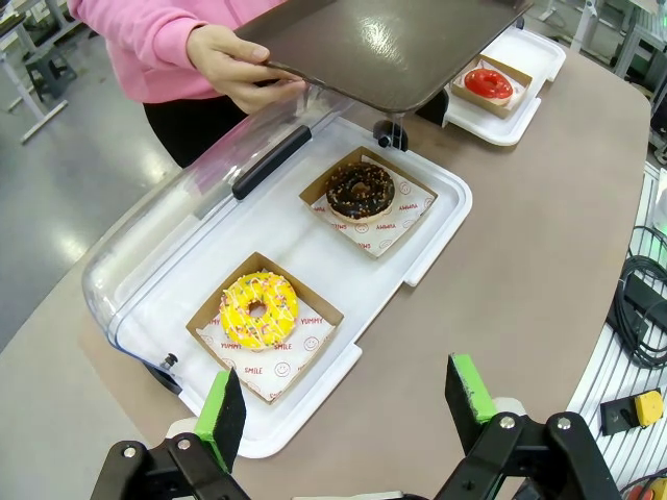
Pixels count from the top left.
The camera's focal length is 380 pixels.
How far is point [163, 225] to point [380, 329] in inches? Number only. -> 10.7
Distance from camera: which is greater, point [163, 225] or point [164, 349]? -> point [164, 349]
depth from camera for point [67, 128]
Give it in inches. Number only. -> 83.9
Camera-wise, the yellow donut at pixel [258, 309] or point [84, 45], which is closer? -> yellow donut at pixel [258, 309]
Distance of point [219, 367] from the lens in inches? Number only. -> 16.7
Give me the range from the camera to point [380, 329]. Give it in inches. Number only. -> 17.5
